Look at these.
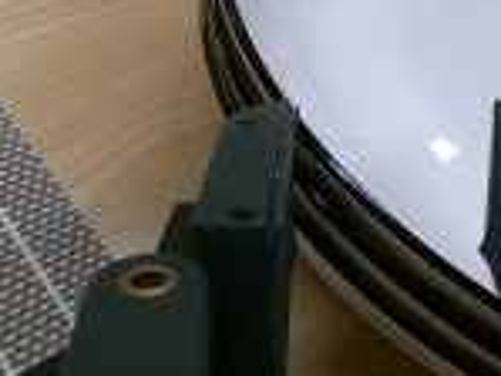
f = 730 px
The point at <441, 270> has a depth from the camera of 3.5 inches.
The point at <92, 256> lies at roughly 5.6 inches from the camera.
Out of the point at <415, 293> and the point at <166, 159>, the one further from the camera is the point at <166, 159>.
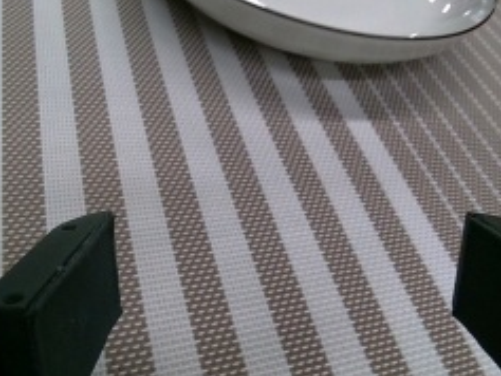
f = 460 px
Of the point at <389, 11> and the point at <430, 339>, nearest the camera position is the point at <430, 339>.
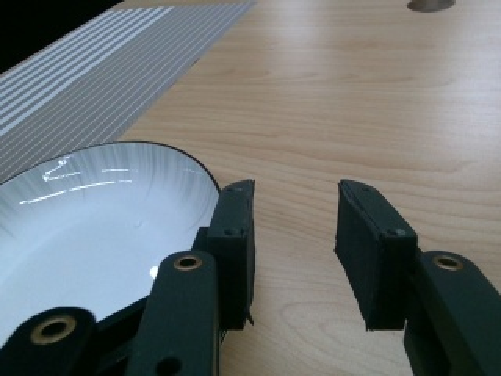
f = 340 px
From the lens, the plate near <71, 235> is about 8.3 inches away.
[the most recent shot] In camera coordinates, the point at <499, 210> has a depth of 7.1 inches.
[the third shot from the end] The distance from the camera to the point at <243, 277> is 2.8 inches.
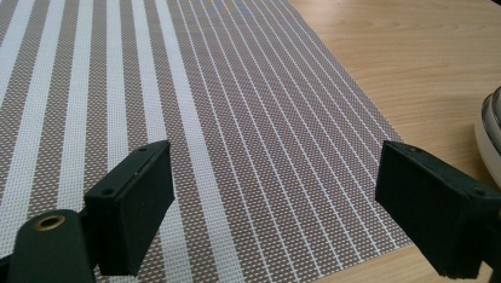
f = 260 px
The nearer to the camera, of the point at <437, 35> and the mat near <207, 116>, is the mat near <207, 116>.
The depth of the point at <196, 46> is 9.0 inches.
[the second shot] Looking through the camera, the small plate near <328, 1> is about 9.6 inches away.
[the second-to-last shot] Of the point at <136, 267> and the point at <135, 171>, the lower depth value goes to the point at <136, 267>.
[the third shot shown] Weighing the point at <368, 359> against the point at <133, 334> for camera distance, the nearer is the point at <133, 334>.
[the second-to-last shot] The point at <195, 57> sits 15.9 inches from the camera.
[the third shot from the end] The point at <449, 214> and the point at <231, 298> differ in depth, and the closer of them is the point at <231, 298>.
